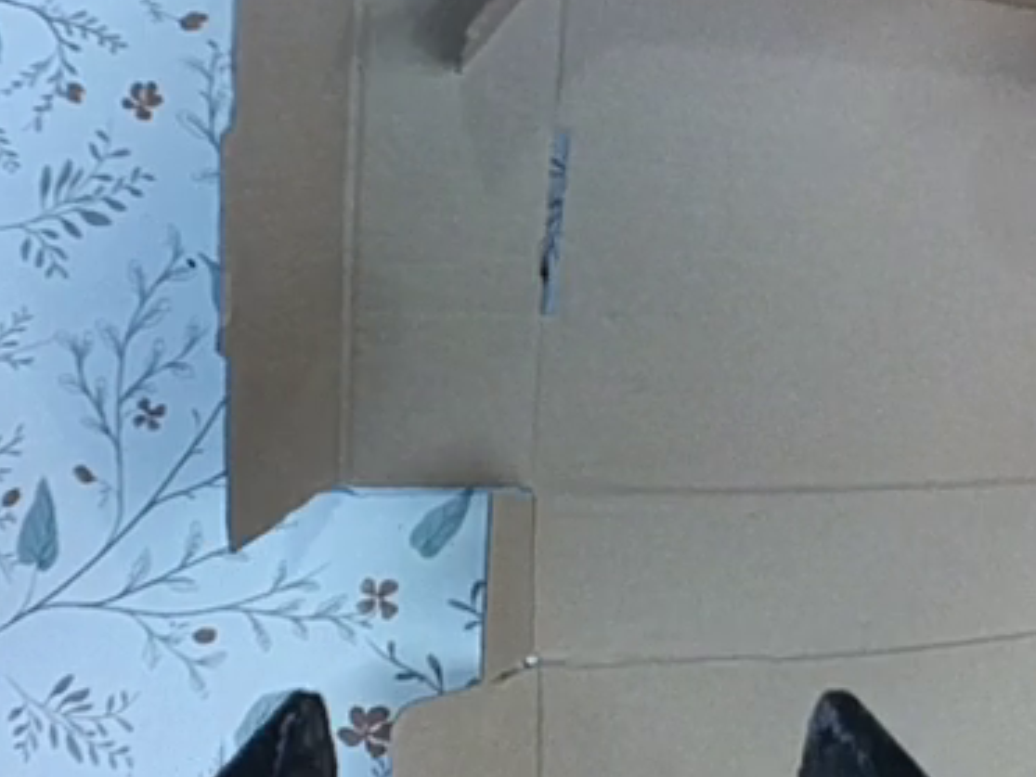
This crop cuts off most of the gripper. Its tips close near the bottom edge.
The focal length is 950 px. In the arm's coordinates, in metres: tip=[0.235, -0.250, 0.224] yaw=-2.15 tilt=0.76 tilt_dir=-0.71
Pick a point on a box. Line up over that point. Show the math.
Box: at (889, 296)
Where the gripper would land: (491, 619)
Offset right in the picture: about 0.134 m
Offset up in the picture: about 0.106 m
Picture right, in the arm's axes = (cos(yaw), sin(yaw)) = (cos(-2.15), sin(-2.15)) = (-0.547, -0.837)
Picture up, in the arm's axes = (-sin(yaw), cos(yaw)) = (0.837, -0.547)
Move = offset right * picture right + offset up * picture up = 0.134 * (-0.547, -0.837) + 0.106 * (0.837, -0.547) = (0.015, -0.170) m
New position = tip + move = (0.235, -0.250) + (0.015, -0.170) = (0.250, -0.420) m
Distance to move = sqrt(0.015^2 + (-0.170)^2) = 0.171 m
Lined up to begin with (within 0.02 m)? 0.171 >= 0.02, so no
